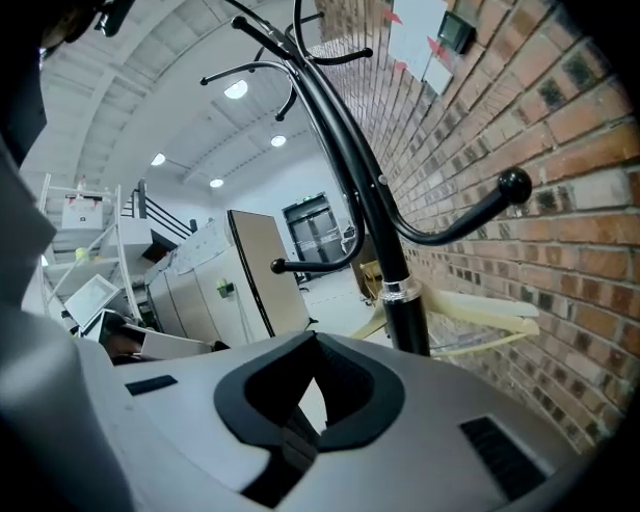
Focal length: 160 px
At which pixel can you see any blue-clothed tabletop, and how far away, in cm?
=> I can't see the blue-clothed tabletop here.
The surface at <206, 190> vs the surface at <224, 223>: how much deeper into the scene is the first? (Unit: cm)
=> 402 cm more distance.
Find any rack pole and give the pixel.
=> <402, 303>
